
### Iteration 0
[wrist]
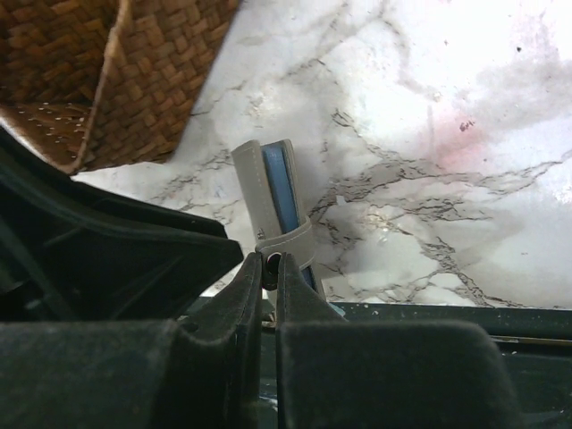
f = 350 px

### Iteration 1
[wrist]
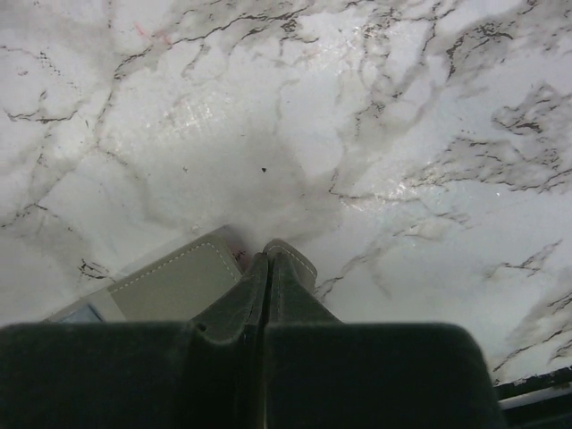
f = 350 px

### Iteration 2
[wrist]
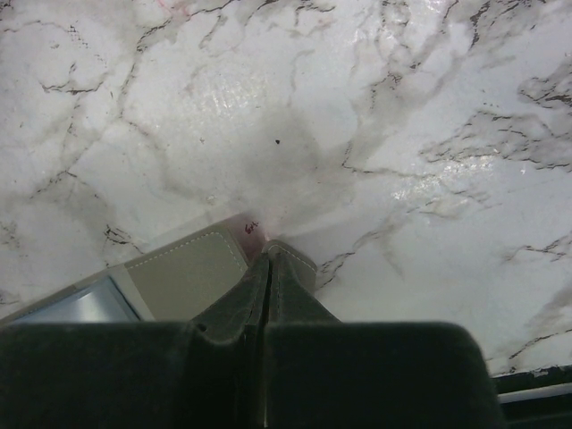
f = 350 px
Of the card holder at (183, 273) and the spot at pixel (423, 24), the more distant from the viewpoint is the card holder at (183, 273).
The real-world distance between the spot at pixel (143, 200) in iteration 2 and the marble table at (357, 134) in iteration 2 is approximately 10.3 centimetres.
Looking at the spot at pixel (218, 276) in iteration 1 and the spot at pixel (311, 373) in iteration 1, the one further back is the spot at pixel (218, 276) in iteration 1.
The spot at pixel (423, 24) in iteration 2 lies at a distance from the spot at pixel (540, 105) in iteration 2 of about 5.4 centimetres.
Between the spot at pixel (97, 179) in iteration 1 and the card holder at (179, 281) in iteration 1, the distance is 5.8 centimetres.
